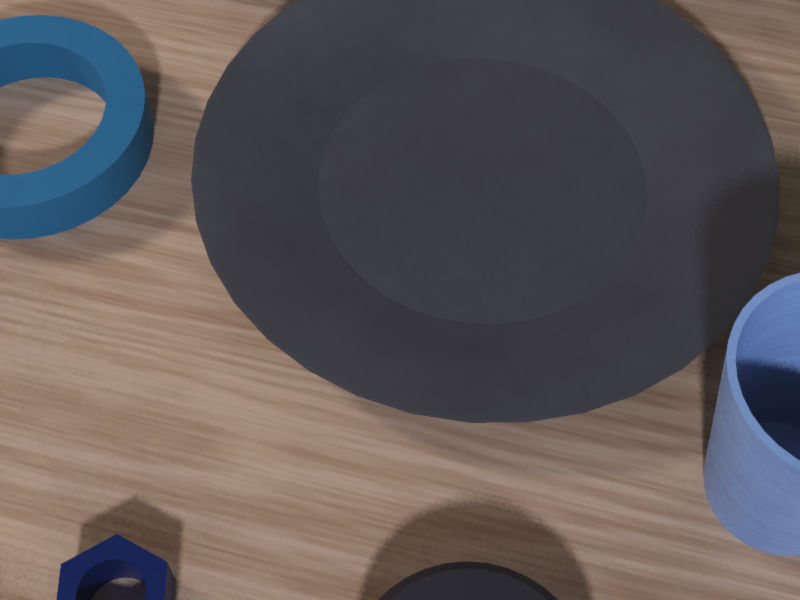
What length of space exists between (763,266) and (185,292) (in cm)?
24.4

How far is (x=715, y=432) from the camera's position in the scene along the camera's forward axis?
17.45 inches

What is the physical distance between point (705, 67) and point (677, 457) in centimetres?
19.1

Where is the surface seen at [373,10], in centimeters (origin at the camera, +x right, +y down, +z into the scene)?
(-1.3, -13.9, 59.6)

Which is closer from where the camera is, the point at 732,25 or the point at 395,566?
the point at 395,566

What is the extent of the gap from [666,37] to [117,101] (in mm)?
256

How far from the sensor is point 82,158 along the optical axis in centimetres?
53.8

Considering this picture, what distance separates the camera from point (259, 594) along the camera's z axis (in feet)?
1.519

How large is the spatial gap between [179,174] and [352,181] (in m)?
0.079

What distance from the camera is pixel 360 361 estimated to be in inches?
19.48

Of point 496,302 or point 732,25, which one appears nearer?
point 496,302

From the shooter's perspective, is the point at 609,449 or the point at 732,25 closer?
the point at 609,449

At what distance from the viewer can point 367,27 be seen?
1.946 ft

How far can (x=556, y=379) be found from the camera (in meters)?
0.492

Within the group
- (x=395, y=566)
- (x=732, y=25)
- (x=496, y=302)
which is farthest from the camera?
(x=732, y=25)

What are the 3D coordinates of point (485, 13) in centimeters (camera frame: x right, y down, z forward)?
(4.1, -13.9, 60.0)

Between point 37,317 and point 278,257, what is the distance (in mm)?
105

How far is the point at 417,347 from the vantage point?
1.659ft

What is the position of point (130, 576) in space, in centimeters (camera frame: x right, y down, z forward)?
(-10.1, 10.4, 46.4)

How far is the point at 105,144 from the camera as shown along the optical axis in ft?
1.778

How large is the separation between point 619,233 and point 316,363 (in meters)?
0.150

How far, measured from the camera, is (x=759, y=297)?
0.420m

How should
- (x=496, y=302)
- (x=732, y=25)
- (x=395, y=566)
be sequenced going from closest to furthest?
(x=395, y=566)
(x=496, y=302)
(x=732, y=25)
